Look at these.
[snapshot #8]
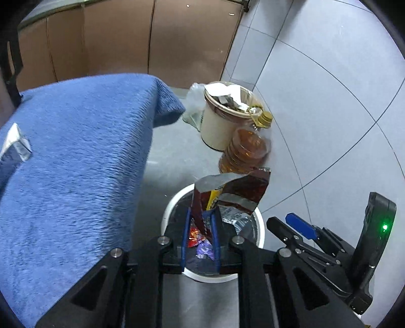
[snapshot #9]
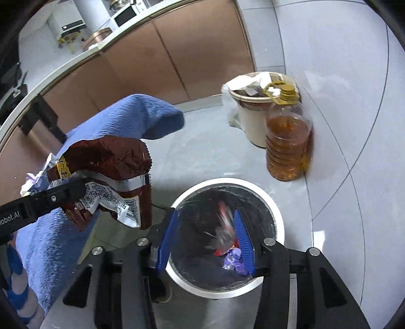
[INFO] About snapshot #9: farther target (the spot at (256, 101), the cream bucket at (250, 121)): The cream bucket at (250, 121)
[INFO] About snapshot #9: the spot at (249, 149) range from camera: 704 millimetres
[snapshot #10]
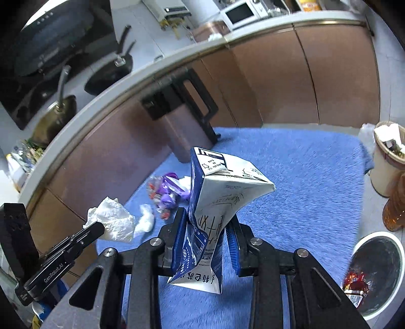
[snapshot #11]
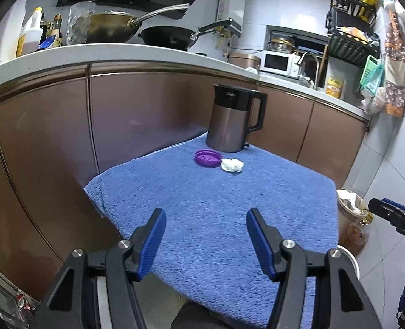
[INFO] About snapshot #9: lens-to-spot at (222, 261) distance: 381 millimetres
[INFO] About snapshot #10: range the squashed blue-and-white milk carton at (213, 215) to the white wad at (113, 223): 167 millimetres
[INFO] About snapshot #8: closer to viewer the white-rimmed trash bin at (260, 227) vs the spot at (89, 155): The spot at (89, 155)
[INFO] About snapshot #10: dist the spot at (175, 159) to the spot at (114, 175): 225 millimetres
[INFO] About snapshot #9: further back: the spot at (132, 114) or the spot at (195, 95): The spot at (195, 95)
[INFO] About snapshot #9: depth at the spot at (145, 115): 318 millimetres
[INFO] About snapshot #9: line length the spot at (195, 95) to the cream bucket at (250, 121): 542 millimetres
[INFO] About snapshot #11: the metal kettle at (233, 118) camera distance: 569 millimetres
